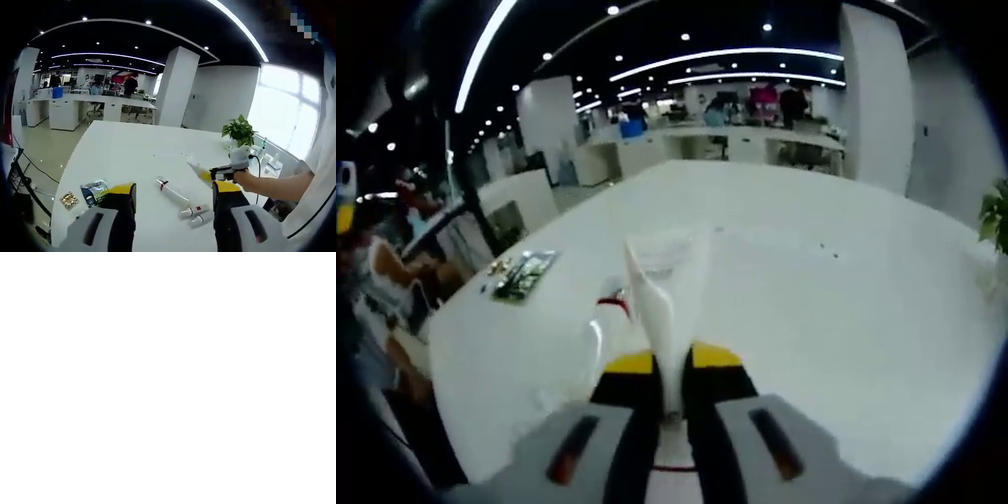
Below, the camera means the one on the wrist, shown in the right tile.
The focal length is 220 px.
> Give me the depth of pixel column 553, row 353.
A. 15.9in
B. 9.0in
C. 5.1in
B
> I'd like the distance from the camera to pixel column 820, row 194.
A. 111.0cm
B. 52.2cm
B
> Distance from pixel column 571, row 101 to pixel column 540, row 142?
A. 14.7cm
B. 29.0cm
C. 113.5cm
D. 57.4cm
C
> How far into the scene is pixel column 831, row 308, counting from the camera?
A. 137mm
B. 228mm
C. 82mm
B
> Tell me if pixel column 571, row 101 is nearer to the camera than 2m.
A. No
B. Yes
A
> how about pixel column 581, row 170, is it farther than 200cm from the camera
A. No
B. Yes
B
